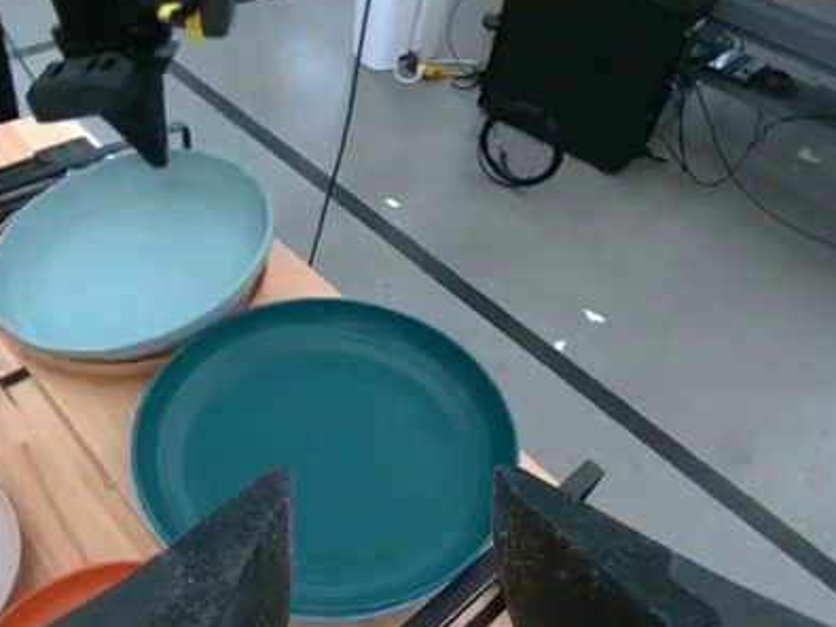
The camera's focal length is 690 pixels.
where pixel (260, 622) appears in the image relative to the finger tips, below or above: Below.
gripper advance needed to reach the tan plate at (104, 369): 28.4 cm.
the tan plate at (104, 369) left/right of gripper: Left.
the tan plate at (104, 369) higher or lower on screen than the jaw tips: Higher.
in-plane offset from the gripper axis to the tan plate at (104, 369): Left 15.0 cm, down 8.4 cm.
